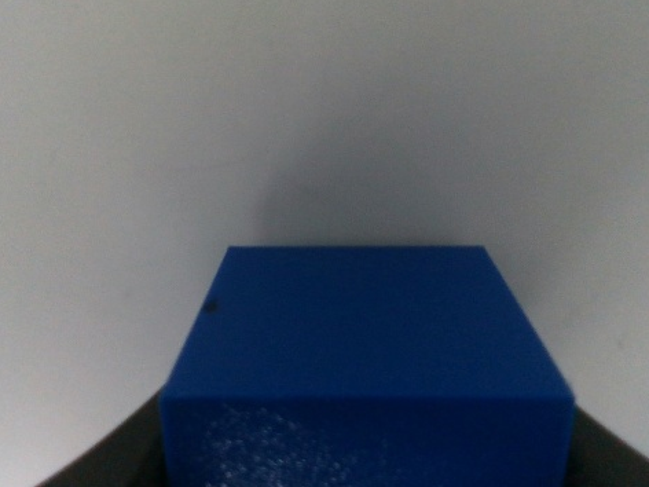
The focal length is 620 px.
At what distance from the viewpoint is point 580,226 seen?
0.399 feet

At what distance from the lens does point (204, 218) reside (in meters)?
0.121

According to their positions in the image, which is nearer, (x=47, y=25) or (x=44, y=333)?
(x=47, y=25)

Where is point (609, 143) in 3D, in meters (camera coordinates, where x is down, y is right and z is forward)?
(-0.018, 0.052, 0.116)

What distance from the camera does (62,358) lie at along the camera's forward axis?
13.2 centimetres

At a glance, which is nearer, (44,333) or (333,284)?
(333,284)

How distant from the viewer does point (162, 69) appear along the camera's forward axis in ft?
0.366

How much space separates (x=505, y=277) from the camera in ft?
0.411

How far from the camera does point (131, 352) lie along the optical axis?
132 millimetres

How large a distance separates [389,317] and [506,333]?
1.7 centimetres

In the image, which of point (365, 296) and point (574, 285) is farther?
point (574, 285)

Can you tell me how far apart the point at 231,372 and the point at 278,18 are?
63 millimetres

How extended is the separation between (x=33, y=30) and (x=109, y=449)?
0.074m

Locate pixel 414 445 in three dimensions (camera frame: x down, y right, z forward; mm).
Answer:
(25, 11, 78)

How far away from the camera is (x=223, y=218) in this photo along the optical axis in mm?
121

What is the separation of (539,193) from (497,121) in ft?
0.054

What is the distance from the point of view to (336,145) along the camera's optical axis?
0.380ft

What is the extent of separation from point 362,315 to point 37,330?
0.076m

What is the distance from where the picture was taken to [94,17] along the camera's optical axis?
0.109 meters

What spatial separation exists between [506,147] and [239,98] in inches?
1.97

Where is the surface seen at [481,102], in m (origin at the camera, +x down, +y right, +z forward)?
(-0.025, 0.028, 0.113)
